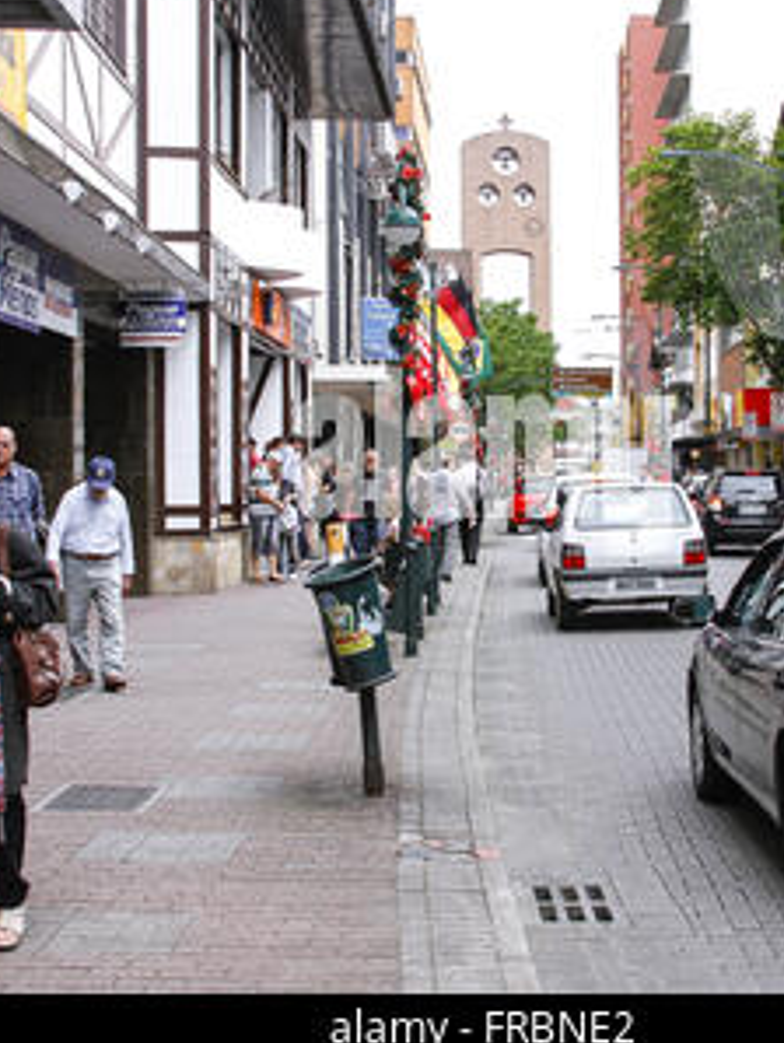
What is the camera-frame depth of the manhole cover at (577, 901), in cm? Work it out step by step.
Edge pixels: (535, 904), (610, 904)
True size across the view ≈ 28.5 cm
Apparent size = 610 − 535 = 75 px
Focal length ≈ 1650 px
Distance = focal length × true size ÷ apparent size = 1650 × 28.5 ÷ 75 = 627.0 cm
